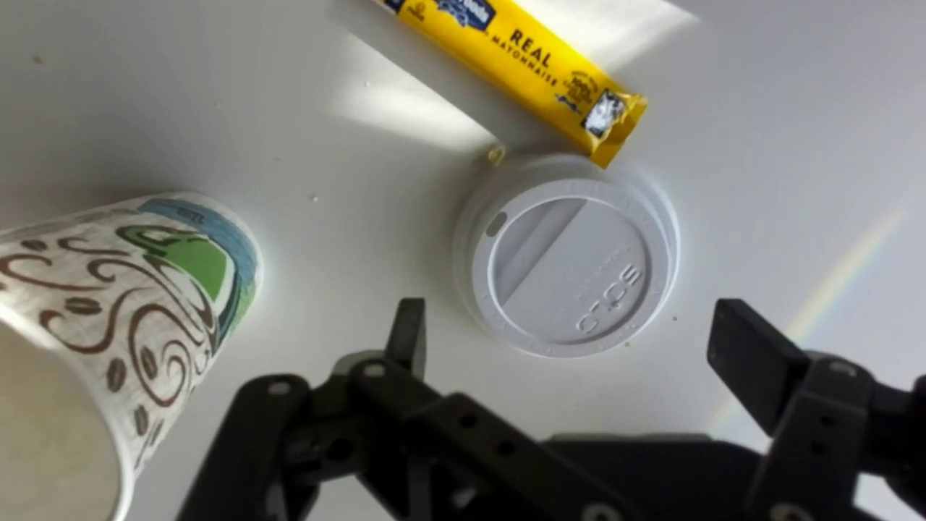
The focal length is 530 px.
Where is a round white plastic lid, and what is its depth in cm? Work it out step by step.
Location: (567, 237)
Edge pixels: (459, 224), (669, 290)
Span in pixels = sqrt((669 - 459)^2 + (290 - 224)^2) = 220 px
True span ≈ 8.9 cm
Distance = focal length * true span / span in pixels = 530 * 8.9 / 220 = 21.4 cm
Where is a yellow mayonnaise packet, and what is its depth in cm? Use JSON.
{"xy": [493, 37], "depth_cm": 18.1}
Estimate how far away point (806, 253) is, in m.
0.216
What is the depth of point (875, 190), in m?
0.205
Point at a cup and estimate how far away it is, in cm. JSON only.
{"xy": [130, 277], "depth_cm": 14.6}
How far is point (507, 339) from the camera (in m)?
0.229
